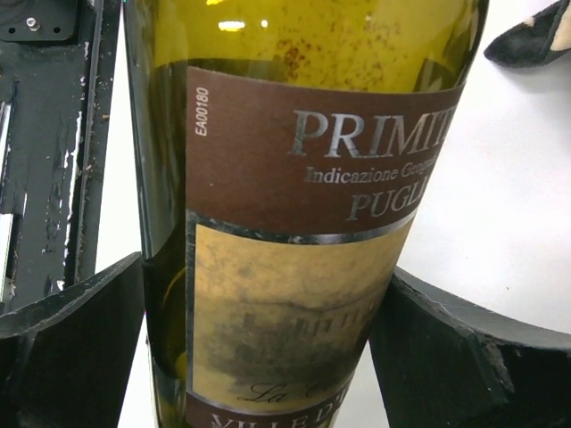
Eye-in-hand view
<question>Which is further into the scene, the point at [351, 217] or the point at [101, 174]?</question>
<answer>The point at [101, 174].</answer>
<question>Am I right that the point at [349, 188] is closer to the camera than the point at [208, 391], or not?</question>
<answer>Yes.</answer>
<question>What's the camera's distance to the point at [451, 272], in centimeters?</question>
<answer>About 31.7 cm.</answer>
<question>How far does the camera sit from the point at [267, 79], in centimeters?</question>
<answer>About 6.3 cm.</answer>
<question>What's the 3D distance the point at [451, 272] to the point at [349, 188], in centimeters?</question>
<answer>About 27.8 cm.</answer>
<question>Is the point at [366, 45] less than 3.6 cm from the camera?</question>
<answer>No.</answer>
